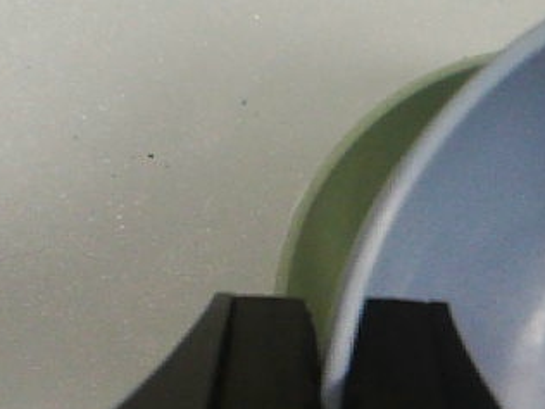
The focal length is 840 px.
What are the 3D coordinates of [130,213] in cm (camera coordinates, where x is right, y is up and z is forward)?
(-4.3, -0.2, 26.0)

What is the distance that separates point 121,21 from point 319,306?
0.356ft

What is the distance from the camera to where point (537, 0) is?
26.1 centimetres

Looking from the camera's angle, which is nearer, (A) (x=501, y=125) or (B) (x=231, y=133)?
(A) (x=501, y=125)

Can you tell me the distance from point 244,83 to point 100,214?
0.059 metres

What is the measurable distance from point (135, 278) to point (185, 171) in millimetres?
35

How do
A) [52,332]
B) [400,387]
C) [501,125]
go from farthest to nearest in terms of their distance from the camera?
[52,332] → [501,125] → [400,387]

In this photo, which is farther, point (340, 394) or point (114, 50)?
point (114, 50)

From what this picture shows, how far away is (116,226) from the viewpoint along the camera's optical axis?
0.853ft

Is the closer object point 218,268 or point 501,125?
point 501,125

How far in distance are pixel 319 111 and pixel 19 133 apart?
9.1cm

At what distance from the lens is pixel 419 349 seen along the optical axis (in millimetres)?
103

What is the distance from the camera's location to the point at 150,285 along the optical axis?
0.259m

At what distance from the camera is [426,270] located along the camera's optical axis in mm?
146

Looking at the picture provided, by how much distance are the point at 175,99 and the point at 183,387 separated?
17.9 centimetres

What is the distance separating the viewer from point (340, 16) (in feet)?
0.859

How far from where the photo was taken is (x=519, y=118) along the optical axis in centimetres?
13.8

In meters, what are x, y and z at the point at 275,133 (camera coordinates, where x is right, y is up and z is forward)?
(0.001, 0.022, 0.261)

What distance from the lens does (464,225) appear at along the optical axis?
14.6cm

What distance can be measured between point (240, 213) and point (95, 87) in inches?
2.31

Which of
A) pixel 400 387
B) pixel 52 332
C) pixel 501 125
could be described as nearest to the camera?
pixel 400 387

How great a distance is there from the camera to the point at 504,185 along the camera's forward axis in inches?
5.72

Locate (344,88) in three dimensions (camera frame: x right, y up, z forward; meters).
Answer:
(0.022, 0.036, 0.261)
